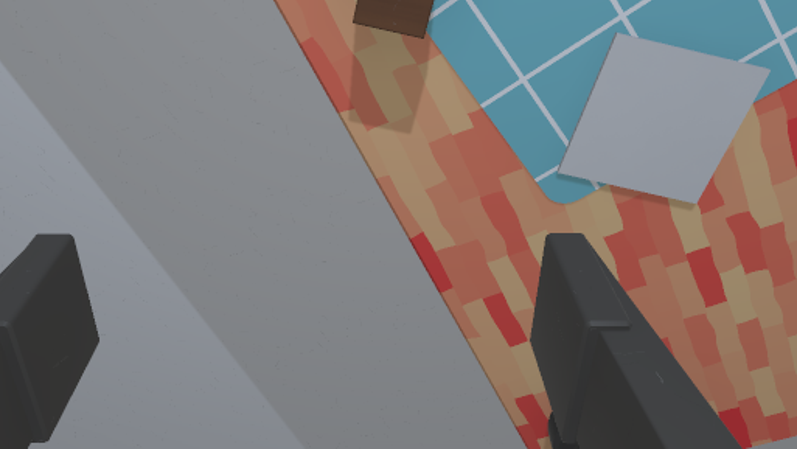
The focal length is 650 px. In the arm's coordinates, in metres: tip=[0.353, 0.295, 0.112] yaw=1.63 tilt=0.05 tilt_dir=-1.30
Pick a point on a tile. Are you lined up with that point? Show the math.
Tile: at (661, 118)
Going straight down, the gripper lands at: (364, 9)
Gap right in the image ~ 0.155 m
Gap up in the image ~ -0.065 m
Image right, in the arm's axes = (cos(yaw), sin(yaw)) = (cos(1.63), sin(1.63)) = (-0.059, 0.998)
Image up, in the arm's axes = (-sin(yaw), cos(yaw)) = (-0.998, -0.059)
Move = gap right * image right + gap up * image up = 0.155 * (-0.059, 0.998) + (-0.065) * (-0.998, -0.059) = (0.056, 0.159) m
New position = tip + move = (0.353, 0.295) + (0.056, 0.159) = (0.409, 0.454) m
Length of the move = sqrt(0.056**2 + 0.159**2) = 0.169 m
Lined up (within 0.02 m)? 0.169 >= 0.02, so no
